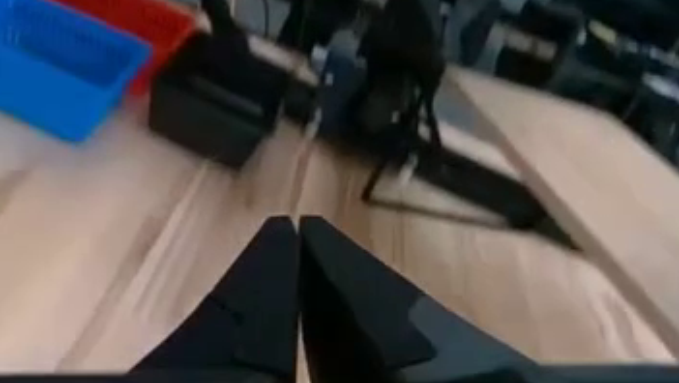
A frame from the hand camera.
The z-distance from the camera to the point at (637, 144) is 582 mm.
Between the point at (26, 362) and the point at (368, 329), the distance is 299 mm.
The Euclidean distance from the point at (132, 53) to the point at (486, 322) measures 370 mm.
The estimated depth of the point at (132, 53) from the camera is 524 mm.
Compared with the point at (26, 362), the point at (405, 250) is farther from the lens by 255 mm.
